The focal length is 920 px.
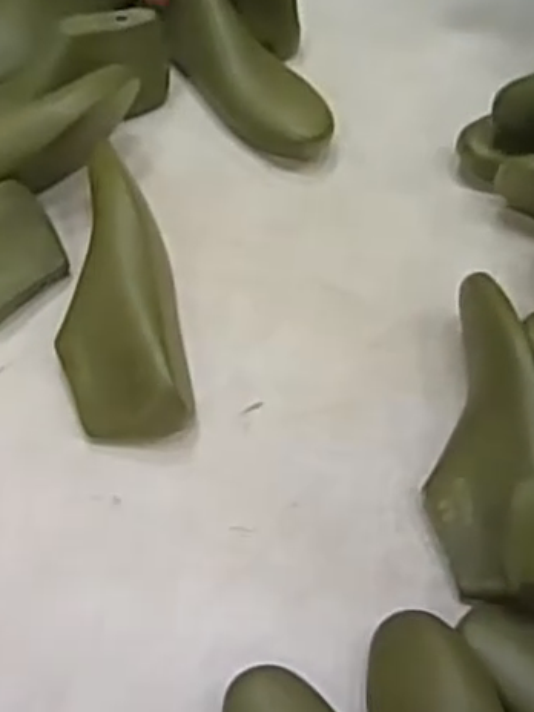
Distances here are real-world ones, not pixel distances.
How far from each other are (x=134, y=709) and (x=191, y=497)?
168 millimetres

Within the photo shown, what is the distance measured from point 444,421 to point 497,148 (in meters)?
0.277

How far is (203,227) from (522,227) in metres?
0.291

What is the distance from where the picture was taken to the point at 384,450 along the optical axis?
724mm

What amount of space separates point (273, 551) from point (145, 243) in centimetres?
27.0

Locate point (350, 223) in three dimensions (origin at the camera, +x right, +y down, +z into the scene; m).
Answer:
(0.076, -0.116, 0.877)

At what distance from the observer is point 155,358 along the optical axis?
2.298ft

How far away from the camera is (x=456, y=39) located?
3.323 ft

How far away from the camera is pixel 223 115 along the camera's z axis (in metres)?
0.935

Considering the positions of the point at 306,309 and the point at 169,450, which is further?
the point at 306,309

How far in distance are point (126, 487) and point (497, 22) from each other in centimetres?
80.9

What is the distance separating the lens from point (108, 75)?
2.757ft

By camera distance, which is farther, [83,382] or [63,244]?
[63,244]

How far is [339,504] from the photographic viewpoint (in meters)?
0.701

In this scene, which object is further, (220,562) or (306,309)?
(306,309)

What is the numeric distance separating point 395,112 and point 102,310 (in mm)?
400

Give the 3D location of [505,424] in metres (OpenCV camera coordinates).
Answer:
(0.171, 0.051, 0.667)

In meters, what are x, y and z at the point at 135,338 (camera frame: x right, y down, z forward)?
(-0.098, -0.011, 0.700)

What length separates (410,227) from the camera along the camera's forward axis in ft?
2.885

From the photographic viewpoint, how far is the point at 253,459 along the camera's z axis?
0.725 metres

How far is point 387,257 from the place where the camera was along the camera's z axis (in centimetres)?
85.6
